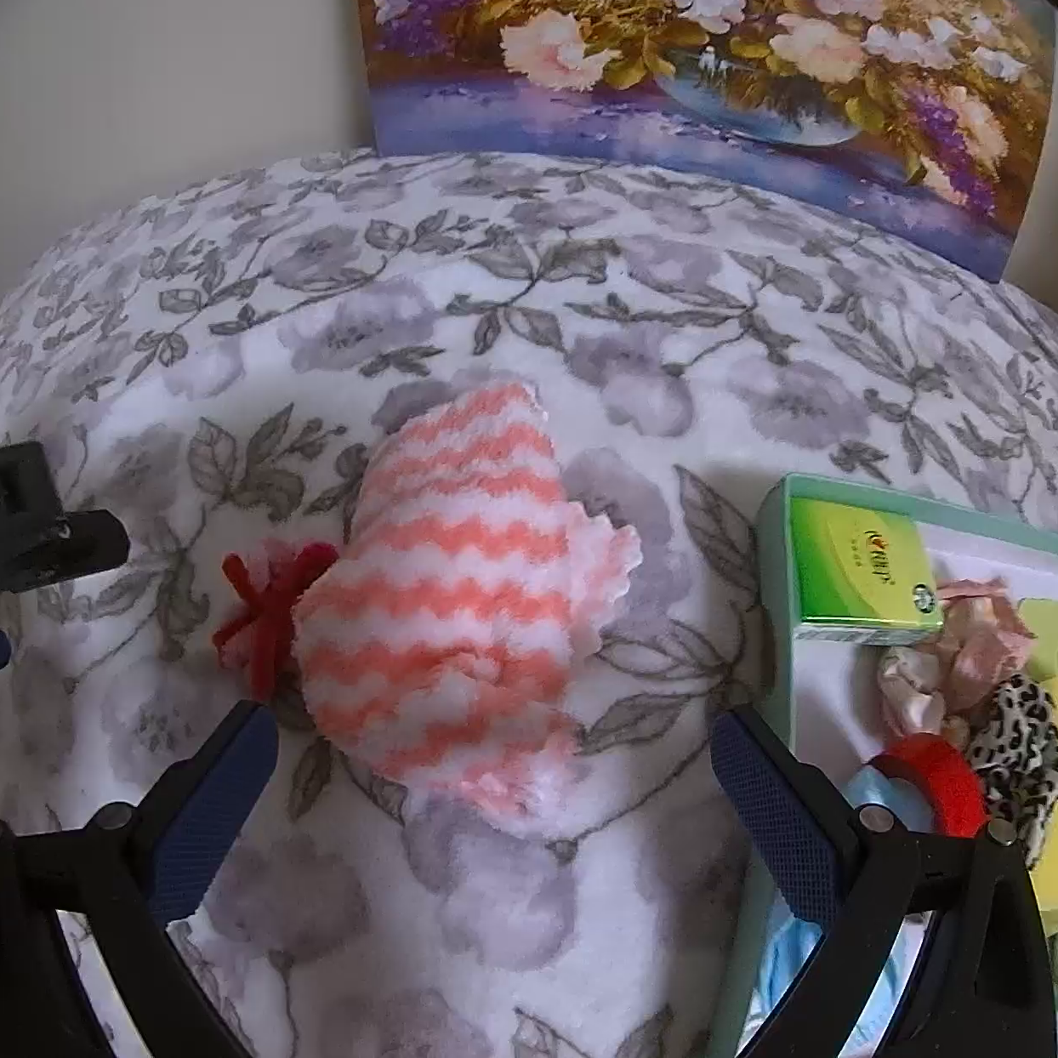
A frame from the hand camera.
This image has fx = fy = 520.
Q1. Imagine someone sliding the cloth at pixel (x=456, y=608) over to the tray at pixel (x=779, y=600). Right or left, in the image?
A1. Right.

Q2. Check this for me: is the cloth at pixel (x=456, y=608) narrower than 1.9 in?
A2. No.

